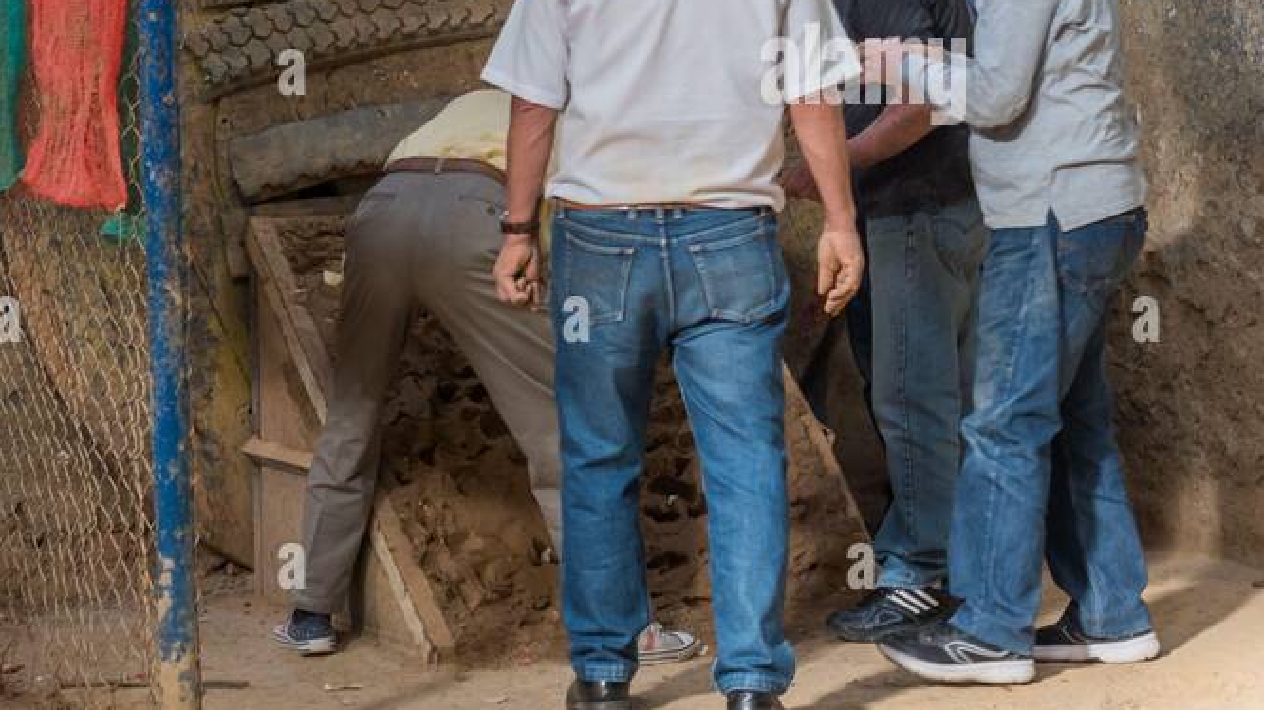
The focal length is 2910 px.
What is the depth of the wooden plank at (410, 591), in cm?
630.9
